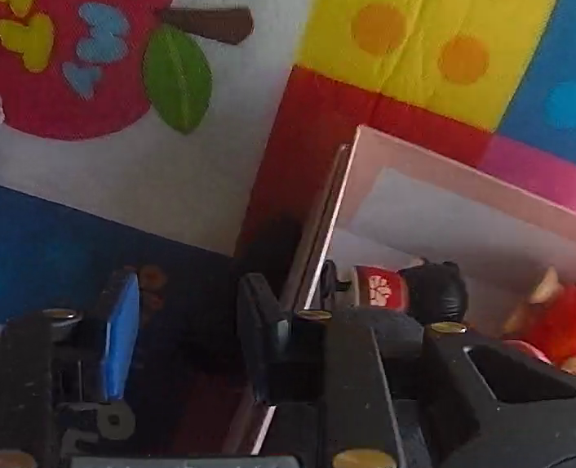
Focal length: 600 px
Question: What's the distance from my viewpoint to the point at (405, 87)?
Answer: I'd say 0.253 meters.

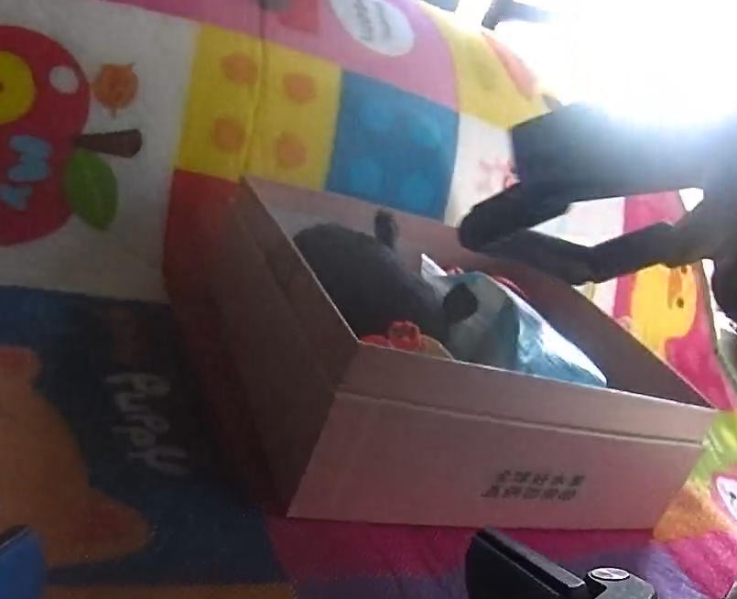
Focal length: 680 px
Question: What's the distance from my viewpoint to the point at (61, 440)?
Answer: I'd say 0.213 meters.

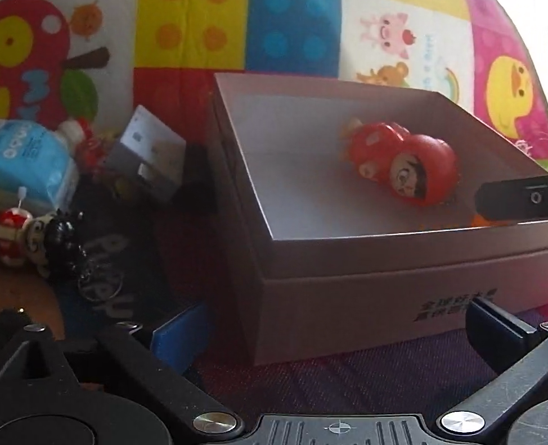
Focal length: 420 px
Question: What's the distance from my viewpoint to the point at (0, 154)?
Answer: I'd say 0.209 meters.

